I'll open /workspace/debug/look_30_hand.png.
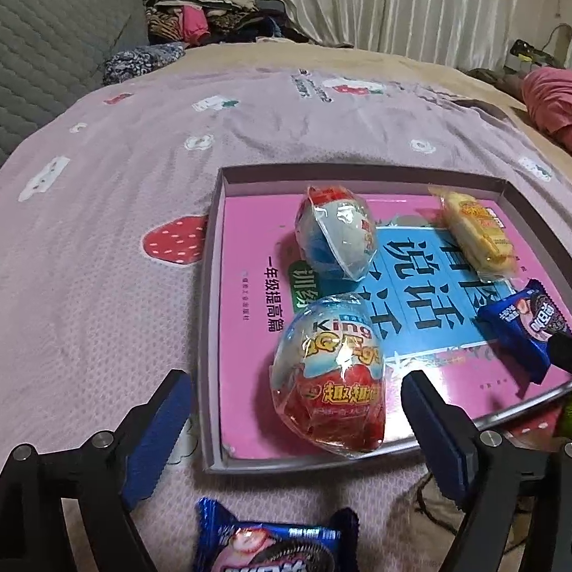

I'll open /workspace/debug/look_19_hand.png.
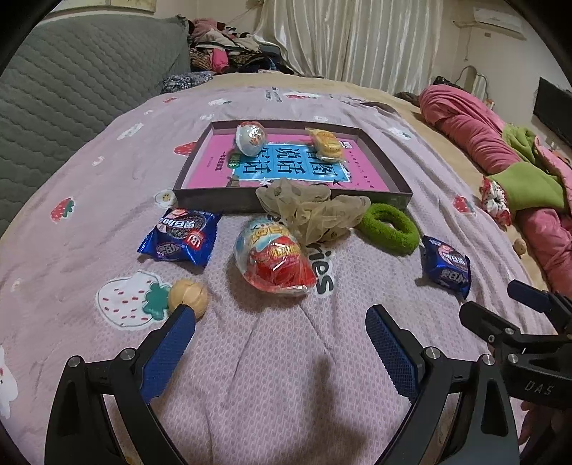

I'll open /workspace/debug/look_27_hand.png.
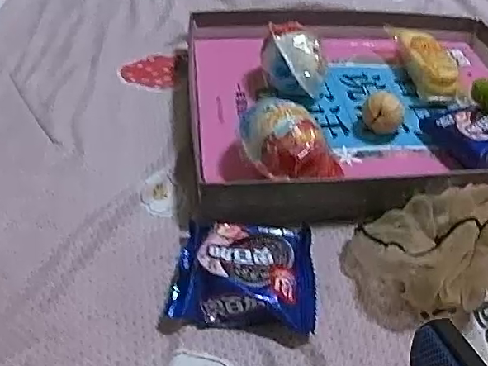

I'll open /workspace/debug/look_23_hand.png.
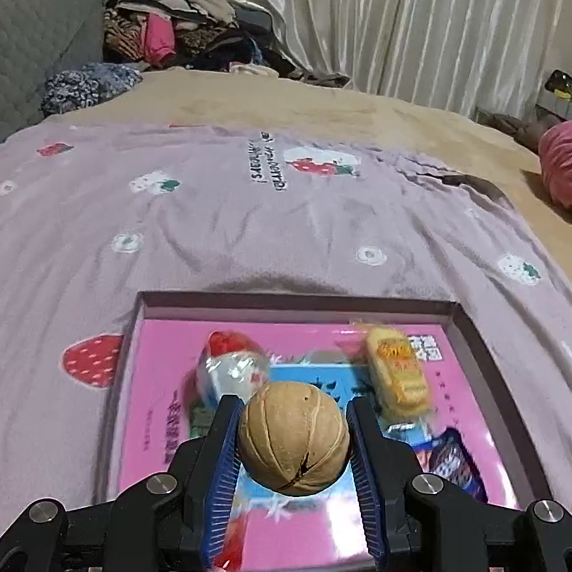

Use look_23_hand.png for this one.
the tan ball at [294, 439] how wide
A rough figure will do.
I'd estimate 29 mm.
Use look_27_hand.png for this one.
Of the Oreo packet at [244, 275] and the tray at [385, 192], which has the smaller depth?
Looks like the Oreo packet.
